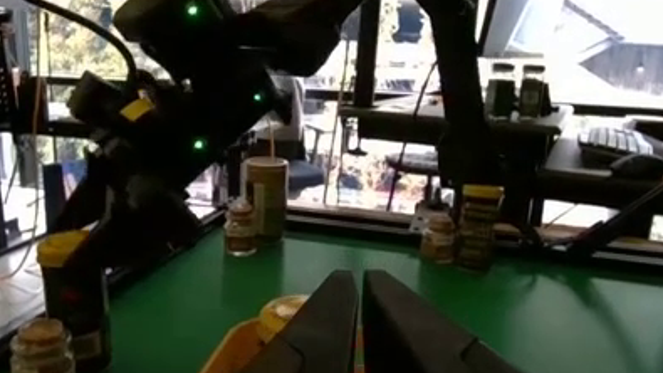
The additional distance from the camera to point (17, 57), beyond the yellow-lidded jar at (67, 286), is 1796mm.
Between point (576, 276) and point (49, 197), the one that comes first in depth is point (576, 276).
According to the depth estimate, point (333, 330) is 76mm from the camera.
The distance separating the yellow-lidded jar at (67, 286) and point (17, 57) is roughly 2192mm.
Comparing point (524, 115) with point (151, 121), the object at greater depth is point (524, 115).
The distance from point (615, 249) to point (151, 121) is 639mm.
